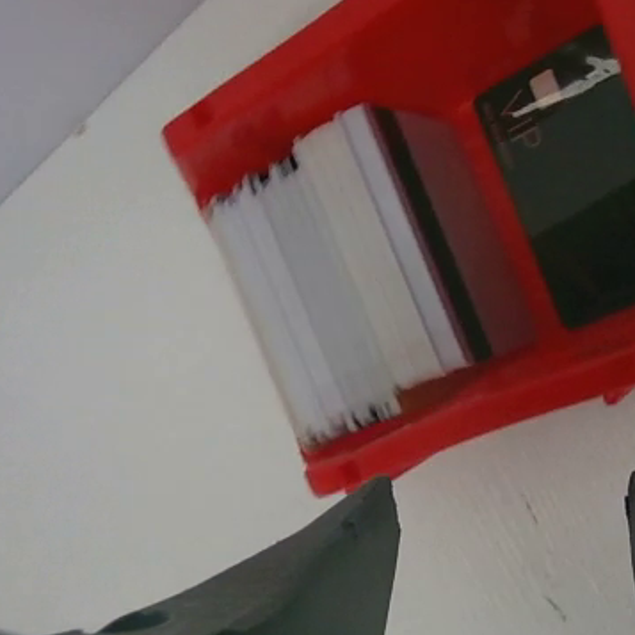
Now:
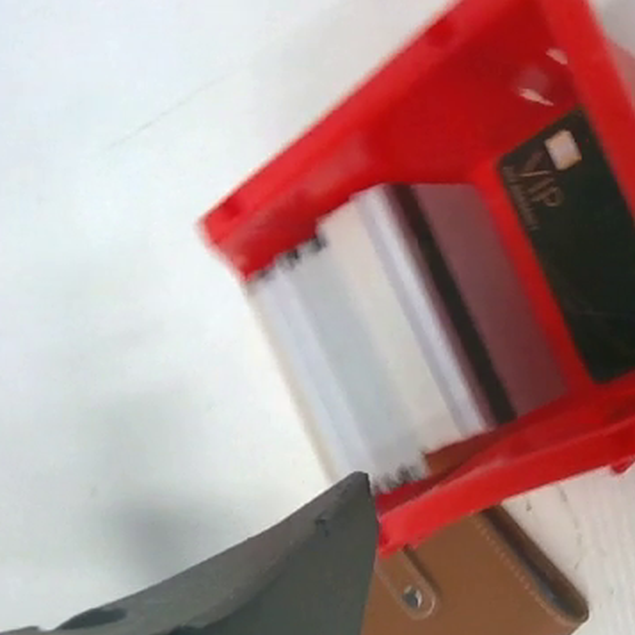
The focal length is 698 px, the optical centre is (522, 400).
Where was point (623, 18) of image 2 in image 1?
out of view
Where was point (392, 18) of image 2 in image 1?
out of view
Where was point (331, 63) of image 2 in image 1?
out of view
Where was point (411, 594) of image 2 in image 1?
out of view
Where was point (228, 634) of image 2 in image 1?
on the gripper
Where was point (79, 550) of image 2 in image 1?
out of view
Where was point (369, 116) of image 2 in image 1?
moved
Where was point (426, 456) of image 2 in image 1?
moved
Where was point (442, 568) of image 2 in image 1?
out of view
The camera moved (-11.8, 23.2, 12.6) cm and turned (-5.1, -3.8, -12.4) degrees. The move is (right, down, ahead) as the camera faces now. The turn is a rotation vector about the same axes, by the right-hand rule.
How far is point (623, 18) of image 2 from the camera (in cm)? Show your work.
Same point in image 1: out of view, so can't triangulate
Depth ≈ 24.7 cm
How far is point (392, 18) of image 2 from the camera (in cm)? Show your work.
Same point in image 1: out of view, so can't triangulate
Depth ≈ 28.8 cm
